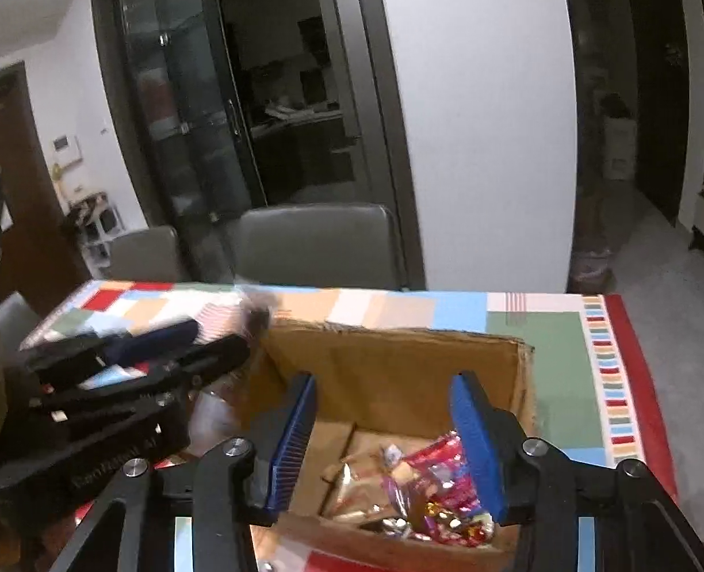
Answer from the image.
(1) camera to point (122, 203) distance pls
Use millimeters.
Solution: 1850 millimeters.
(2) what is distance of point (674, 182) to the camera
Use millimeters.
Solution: 1665 millimeters.
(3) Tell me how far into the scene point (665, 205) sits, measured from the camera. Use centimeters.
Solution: 183.7 centimeters.
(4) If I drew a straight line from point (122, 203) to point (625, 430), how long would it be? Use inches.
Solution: 95.9 inches.
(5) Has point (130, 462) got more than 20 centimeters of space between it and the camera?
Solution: No.
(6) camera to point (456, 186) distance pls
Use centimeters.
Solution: 120.0 centimeters.
